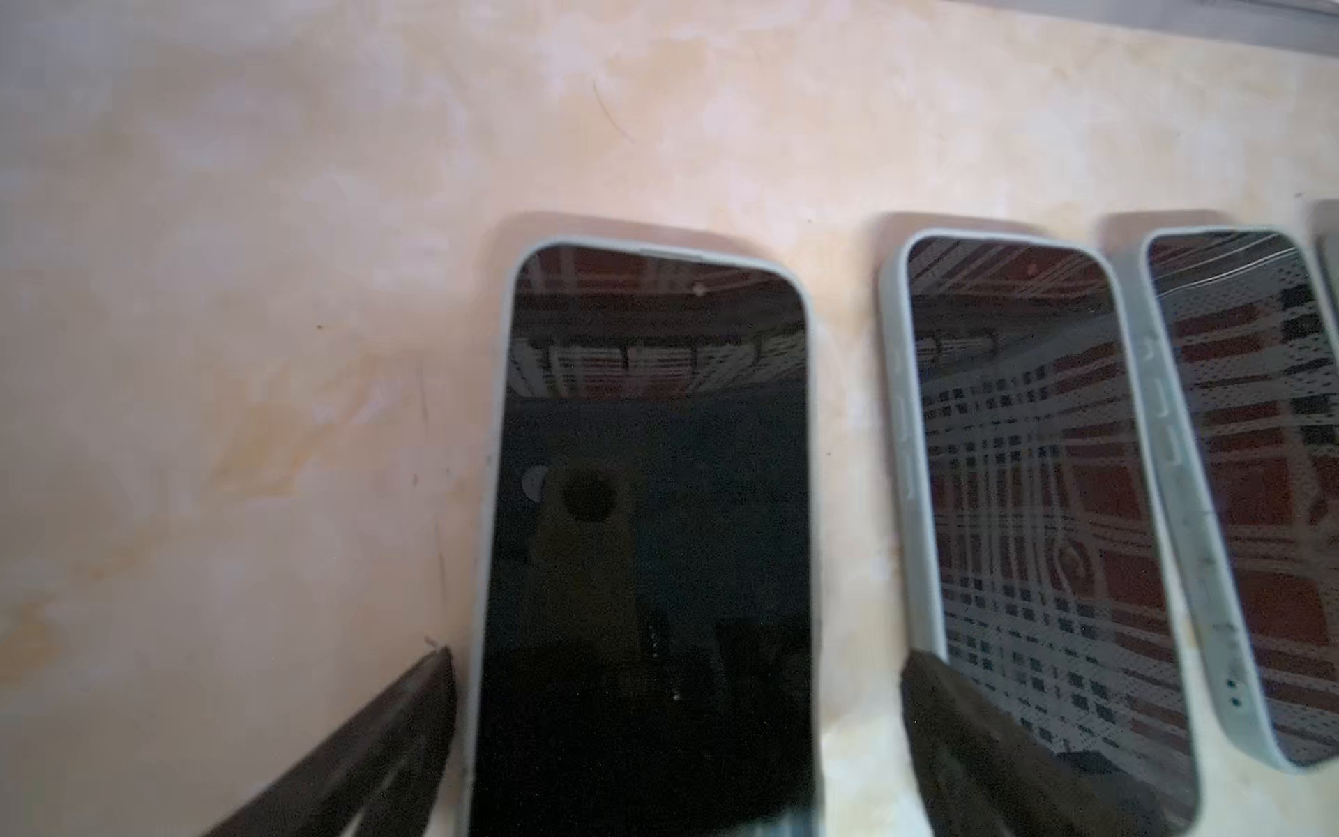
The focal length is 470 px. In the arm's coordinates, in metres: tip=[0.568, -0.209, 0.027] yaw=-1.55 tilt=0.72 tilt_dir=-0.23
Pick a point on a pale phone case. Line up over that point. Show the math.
Pale phone case: at (642, 531)
Going straight down, the gripper lands at: (669, 676)
Error right in the picture: about -0.006 m
Error up in the picture: about 0.028 m
Picture right, in the arm's axes = (cos(yaw), sin(yaw)) = (cos(-1.55), sin(-1.55)) = (0.021, -1.000)
Picture up, in the arm's axes = (-sin(yaw), cos(yaw)) = (1.000, 0.021)
Move = error right * picture right + error up * picture up = -0.006 * (0.021, -1.000) + 0.028 * (1.000, 0.021) = (0.028, 0.007) m
Target = tip + move = (0.568, -0.209) + (0.028, 0.007) = (0.596, -0.202) m
Distance to move = sqrt(0.028^2 + 0.007^2) = 0.029 m
Lined up to begin with (within 0.02 m)? 0.029 >= 0.02, so no
